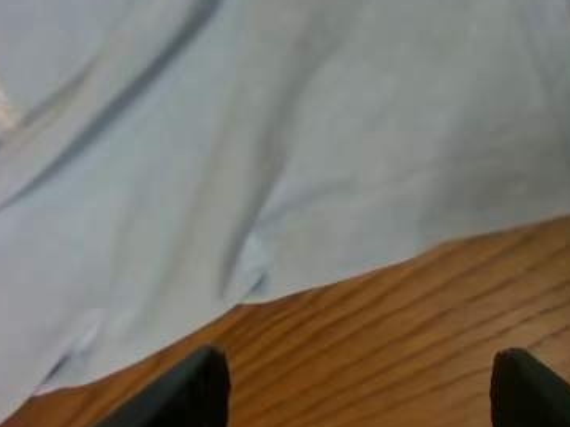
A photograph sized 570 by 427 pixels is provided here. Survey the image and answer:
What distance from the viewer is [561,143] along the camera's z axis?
0.544 ft

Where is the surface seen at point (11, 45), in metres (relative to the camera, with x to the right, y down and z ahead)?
(-0.130, -0.082, 0.263)

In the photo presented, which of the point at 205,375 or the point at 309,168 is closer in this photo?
the point at 205,375

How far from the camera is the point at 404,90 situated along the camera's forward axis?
7.23 inches

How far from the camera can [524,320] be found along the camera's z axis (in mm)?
196

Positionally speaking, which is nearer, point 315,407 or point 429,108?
point 429,108

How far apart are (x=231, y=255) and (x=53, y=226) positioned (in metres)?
0.115

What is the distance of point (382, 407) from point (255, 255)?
0.095 meters

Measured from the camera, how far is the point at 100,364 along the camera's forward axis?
323 mm

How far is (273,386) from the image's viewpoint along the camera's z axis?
10.67 inches

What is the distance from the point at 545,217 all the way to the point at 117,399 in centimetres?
27.3

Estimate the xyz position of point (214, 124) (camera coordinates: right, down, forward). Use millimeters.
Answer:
(-29, -39, 226)

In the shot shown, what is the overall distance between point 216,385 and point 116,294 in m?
0.215

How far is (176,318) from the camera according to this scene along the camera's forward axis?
279mm

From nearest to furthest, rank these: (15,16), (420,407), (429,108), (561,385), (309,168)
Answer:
(561,385) → (429,108) → (309,168) → (420,407) → (15,16)

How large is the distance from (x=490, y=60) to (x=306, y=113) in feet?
0.240

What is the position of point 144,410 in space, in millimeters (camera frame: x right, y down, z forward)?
(-18, 26, 71)

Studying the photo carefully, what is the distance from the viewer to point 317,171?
0.693 ft

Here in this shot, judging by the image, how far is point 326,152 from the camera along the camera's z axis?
0.206m

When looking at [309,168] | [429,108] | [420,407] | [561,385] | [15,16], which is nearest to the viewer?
[561,385]

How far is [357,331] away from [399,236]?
0.054m

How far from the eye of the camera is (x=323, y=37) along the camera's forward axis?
0.622 feet

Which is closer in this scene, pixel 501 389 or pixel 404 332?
pixel 501 389
